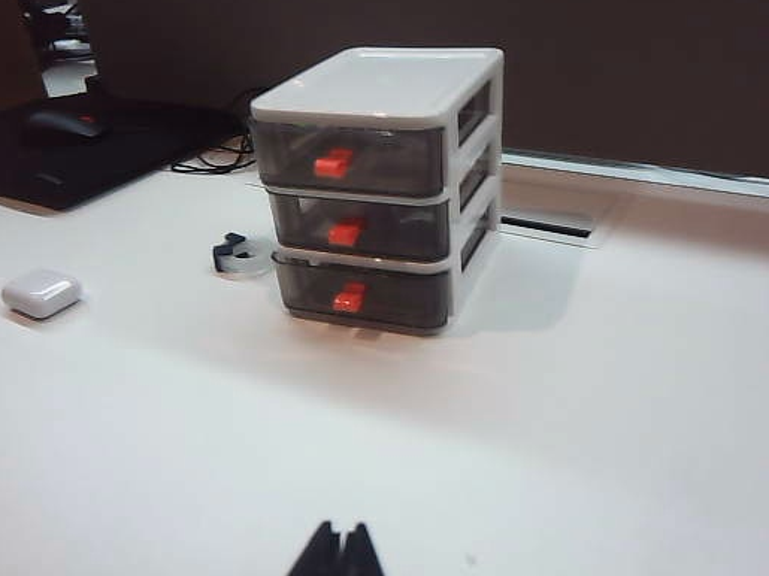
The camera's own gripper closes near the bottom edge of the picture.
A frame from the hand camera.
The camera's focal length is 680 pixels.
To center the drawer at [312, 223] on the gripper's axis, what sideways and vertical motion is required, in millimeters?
64 millimeters left / 123 millimeters down

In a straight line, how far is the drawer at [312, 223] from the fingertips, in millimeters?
381 millimeters

